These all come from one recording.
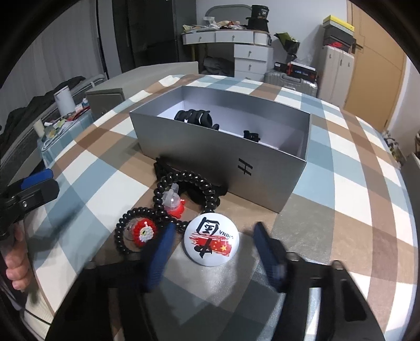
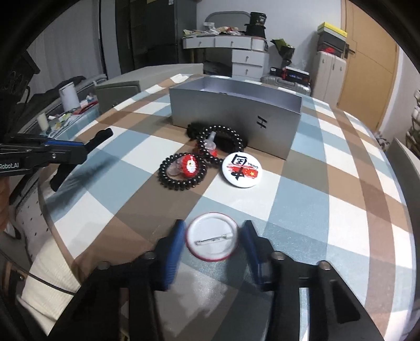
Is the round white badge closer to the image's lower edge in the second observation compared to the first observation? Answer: no
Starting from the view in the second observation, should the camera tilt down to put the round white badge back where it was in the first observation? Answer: no
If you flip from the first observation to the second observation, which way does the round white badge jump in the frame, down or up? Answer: up
